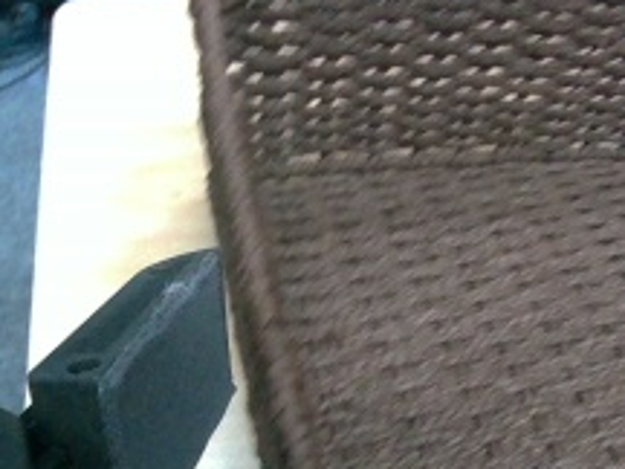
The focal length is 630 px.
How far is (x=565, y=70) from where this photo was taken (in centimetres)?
31.1

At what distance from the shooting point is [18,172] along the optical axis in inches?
48.28

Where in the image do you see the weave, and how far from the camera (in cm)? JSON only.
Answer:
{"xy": [536, 288], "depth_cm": 28.9}

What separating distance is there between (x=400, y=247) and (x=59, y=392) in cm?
24.4

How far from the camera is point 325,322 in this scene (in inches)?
10.70

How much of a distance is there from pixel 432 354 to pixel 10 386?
83.4cm

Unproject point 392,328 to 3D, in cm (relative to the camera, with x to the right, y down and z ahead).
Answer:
(3.5, 4.1, 27.1)

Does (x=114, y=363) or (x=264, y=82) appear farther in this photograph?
(x=264, y=82)

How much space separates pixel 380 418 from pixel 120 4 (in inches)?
13.50

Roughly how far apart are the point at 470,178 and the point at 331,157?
0.077m

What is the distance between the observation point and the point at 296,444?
0.415 ft

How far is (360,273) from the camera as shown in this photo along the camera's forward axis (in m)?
0.290

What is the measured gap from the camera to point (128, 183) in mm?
330

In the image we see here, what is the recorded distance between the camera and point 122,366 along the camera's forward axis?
0.237 feet

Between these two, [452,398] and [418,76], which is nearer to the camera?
[452,398]

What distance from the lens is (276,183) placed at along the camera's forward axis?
32.8cm

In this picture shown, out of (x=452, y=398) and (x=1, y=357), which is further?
(x=1, y=357)

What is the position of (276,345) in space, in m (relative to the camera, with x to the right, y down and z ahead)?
(-0.008, 0.025, 0.141)
